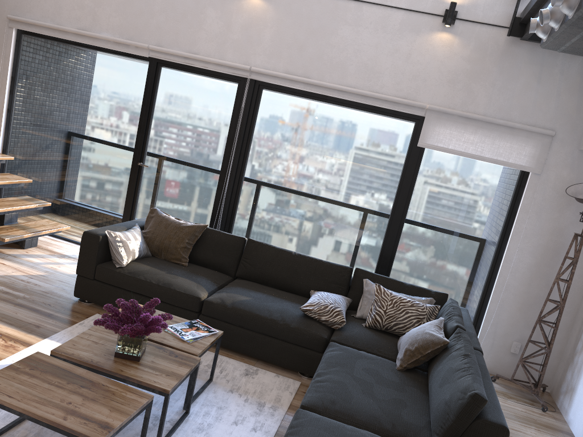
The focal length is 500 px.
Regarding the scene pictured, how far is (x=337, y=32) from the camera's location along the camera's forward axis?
442 cm

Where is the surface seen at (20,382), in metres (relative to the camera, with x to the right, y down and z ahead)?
(-1.18, 0.68, 2.21)

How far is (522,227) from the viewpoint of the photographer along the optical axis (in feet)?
14.0

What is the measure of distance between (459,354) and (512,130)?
7.15 feet

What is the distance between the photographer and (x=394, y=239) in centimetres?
459

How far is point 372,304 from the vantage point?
12.7 feet

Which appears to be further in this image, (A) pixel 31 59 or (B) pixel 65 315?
(A) pixel 31 59

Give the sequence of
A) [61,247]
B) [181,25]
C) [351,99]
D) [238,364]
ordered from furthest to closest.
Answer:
[61,247] > [181,25] > [351,99] > [238,364]

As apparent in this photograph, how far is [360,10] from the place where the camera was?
4355mm

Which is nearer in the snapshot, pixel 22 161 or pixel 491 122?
pixel 491 122

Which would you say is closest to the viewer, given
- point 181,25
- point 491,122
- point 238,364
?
point 238,364

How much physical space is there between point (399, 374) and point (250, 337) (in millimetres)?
1095

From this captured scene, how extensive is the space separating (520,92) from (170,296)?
3239mm

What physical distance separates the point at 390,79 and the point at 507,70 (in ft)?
3.11

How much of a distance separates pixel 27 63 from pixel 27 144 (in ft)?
2.75

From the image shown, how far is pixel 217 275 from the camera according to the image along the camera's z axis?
427 cm

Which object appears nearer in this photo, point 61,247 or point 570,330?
point 570,330

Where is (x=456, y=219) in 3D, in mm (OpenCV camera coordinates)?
(1461, -56, 4474)

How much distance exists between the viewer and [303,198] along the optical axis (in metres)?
4.77

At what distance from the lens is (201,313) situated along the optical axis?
12.4 feet

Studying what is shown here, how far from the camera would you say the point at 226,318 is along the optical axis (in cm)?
368

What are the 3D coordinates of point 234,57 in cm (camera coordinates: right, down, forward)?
(-52, -156, 467)

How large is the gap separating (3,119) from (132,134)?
1489 millimetres
